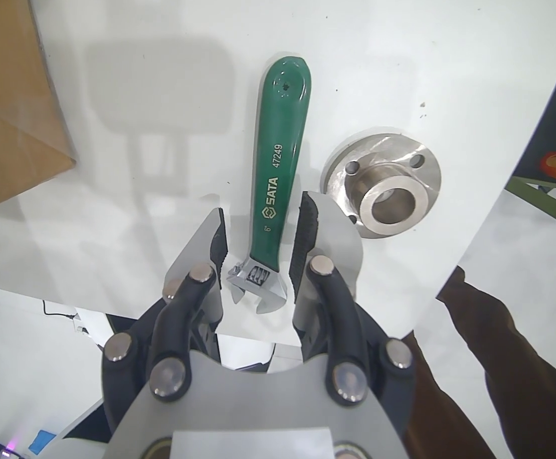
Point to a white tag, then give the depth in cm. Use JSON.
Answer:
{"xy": [250, 456], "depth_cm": 4.7}

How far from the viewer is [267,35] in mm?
96

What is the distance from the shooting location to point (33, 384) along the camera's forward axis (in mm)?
1619

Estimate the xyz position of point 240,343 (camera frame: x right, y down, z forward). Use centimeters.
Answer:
(-10.9, 31.1, 65.9)

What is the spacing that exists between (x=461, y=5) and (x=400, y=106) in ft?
0.143

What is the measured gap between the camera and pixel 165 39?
0.320 feet

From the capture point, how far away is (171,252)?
163mm

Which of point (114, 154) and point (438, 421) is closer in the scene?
point (114, 154)

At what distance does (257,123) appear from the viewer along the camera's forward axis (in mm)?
116

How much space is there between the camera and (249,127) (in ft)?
0.384

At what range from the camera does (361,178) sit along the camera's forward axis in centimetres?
11.4

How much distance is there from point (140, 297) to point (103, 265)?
3.8 centimetres

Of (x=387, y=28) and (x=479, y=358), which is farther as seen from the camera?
(x=479, y=358)

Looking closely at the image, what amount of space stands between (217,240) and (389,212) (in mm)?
82

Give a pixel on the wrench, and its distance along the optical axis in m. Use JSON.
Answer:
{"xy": [278, 179], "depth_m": 0.121}

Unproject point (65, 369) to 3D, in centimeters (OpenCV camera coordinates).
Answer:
(-140.9, 93.9, 146.2)

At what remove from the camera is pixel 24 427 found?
2075mm

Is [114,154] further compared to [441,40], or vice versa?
[114,154]

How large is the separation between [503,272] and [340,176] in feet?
3.854
